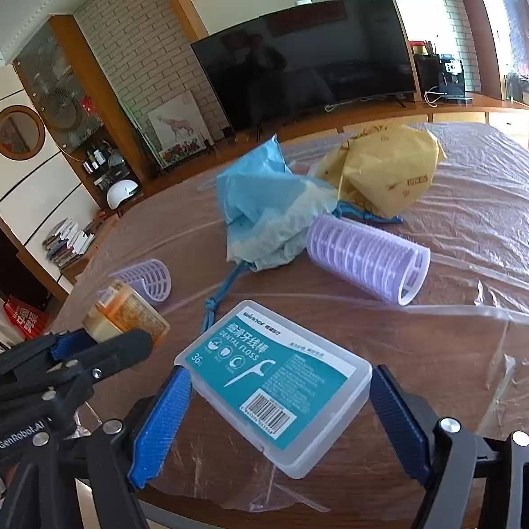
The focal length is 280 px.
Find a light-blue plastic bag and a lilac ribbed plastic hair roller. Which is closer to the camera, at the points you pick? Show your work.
Light-blue plastic bag: pixel (269, 206), depth ~ 18.7 cm
Lilac ribbed plastic hair roller: pixel (378, 261), depth ~ 13.8 cm
Comparison: 13.8 < 18.7
Closer: lilac ribbed plastic hair roller
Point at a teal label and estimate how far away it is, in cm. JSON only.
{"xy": [276, 378], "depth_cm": 11.0}
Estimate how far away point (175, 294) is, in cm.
23.5
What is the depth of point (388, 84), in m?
1.241
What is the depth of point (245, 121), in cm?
147.4
